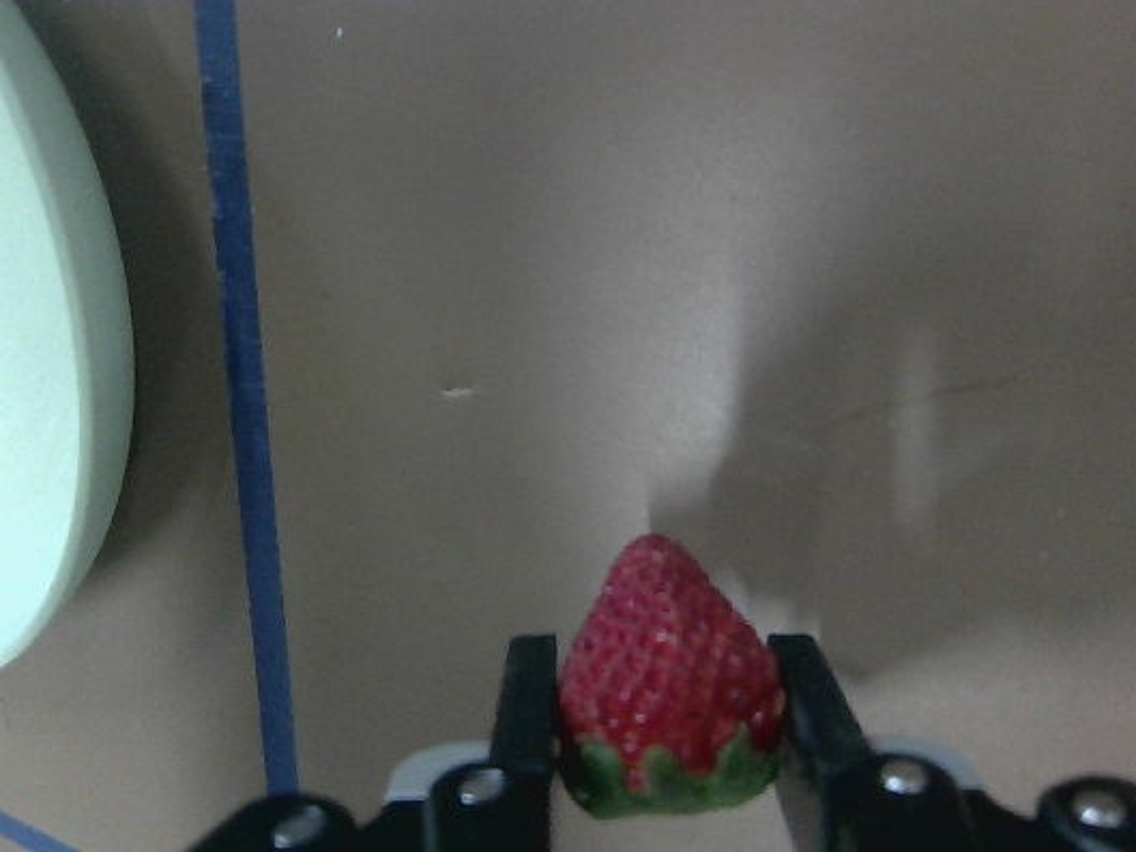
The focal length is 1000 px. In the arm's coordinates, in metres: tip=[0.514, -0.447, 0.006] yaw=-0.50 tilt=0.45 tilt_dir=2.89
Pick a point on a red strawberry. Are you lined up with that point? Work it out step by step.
Red strawberry: at (671, 683)
Going straight down, the gripper lands at: (663, 698)
Offset right in the image ≈ 0.011 m
Offset up in the image ≈ 0.018 m
Image right, in the arm's axes = (cos(yaw), sin(yaw)) = (cos(-0.50), sin(-0.50)) = (0.878, -0.479)
Image up, in the arm's axes = (-sin(yaw), cos(yaw)) = (0.479, 0.878)
Move = offset right · image right + offset up · image up = 0.011 · (0.878, -0.479) + 0.018 · (0.479, 0.878) = (0.018, 0.011) m
New position = tip + move = (0.514, -0.447) + (0.018, 0.011) = (0.532, -0.436) m
Length of the move = √(0.018² + 0.011²) = 0.021 m
Lined up (within 0.02 m)? 0.021 ≥ 0.02, so no
